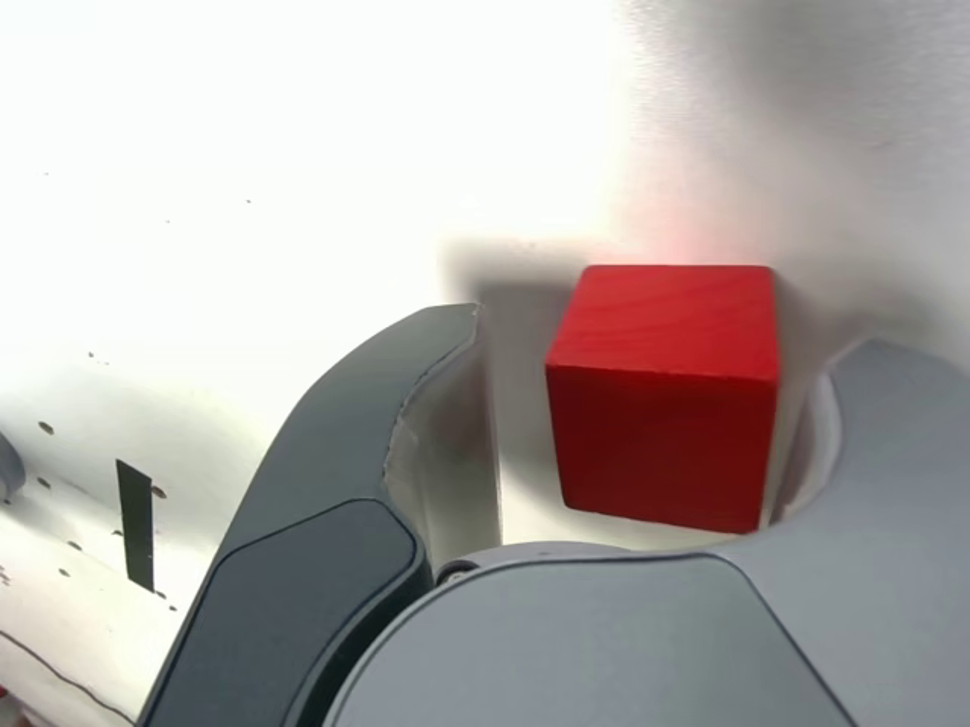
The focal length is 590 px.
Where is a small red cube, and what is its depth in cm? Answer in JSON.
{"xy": [666, 394], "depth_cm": 10.3}
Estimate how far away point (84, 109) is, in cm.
16.2
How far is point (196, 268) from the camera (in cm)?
18.5
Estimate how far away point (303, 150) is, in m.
0.146
